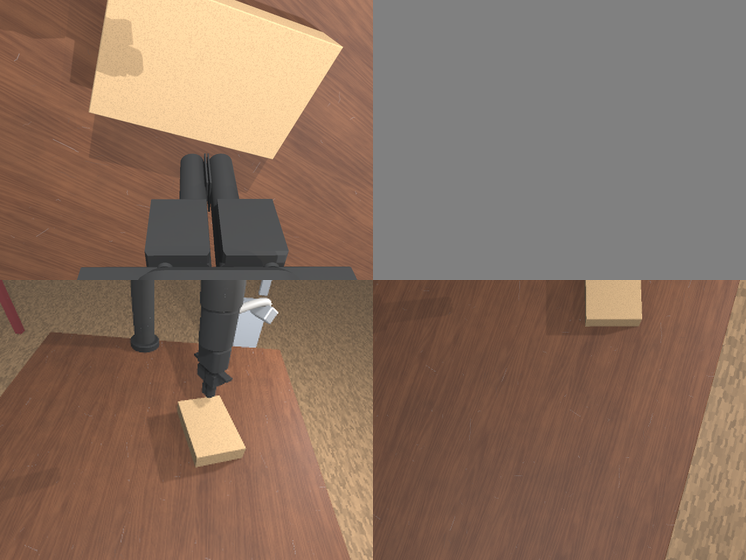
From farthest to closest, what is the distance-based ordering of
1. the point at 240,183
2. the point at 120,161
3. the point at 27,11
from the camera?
the point at 240,183, the point at 120,161, the point at 27,11

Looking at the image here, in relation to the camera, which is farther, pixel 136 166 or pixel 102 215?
pixel 102 215

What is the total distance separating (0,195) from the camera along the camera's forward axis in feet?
1.098

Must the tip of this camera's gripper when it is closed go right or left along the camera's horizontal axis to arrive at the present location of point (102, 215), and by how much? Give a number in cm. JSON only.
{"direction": "left", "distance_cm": 10.9}

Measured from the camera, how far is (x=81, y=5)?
0.226m

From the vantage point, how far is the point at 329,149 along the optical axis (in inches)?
12.26

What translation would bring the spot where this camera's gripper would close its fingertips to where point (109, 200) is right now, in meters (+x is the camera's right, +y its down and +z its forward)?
(-0.097, 0.054, 0.186)

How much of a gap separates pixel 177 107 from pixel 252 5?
0.095 m

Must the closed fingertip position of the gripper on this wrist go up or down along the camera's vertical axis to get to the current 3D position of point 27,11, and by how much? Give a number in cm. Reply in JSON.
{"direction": "up", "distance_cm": 11.0}

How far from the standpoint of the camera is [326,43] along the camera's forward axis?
8.26 inches

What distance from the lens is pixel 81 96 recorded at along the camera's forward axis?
268mm

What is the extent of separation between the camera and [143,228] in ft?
1.228

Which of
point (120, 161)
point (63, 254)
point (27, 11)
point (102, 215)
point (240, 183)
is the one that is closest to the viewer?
point (27, 11)

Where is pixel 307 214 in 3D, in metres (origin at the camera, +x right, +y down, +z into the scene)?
(0.147, 0.090, 0.368)

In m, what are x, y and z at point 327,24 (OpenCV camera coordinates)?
(0.111, -0.091, 0.239)

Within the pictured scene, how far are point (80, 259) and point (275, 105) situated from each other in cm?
33.0

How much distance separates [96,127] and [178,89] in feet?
0.339

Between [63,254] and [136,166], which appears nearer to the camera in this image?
[136,166]

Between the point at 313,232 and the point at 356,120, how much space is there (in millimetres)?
169

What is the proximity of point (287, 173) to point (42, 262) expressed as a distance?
1.113 ft

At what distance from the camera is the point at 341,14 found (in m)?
0.235

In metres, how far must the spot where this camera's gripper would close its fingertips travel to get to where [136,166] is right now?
0.171

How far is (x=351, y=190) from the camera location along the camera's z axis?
1.137 feet

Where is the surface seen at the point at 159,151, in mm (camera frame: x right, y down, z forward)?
(-27, 11, 306)

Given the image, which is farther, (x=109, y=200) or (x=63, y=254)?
(x=63, y=254)

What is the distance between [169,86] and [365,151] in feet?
0.732

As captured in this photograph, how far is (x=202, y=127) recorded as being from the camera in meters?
0.247
